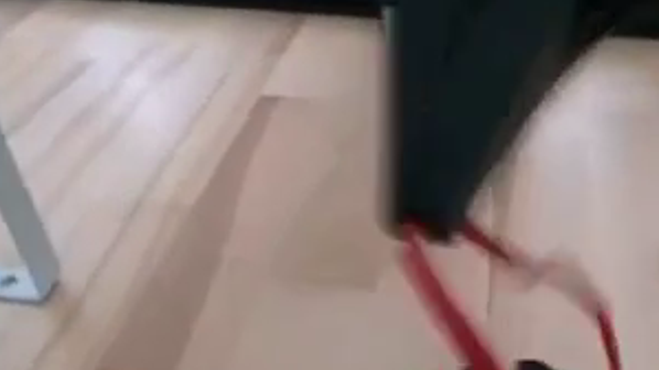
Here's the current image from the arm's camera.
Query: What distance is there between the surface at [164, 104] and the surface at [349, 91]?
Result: ~10.4 centimetres.
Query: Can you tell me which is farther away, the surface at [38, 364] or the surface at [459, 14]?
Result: The surface at [38, 364].
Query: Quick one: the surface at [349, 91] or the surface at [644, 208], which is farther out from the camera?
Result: The surface at [349, 91].
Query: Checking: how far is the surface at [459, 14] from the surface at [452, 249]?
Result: ~22.0 centimetres.
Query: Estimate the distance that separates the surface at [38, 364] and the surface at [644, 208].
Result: ~26.6 centimetres.
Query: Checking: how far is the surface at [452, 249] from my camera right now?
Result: ~30.8 centimetres.
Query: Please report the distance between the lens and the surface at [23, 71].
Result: ~47.0 centimetres.
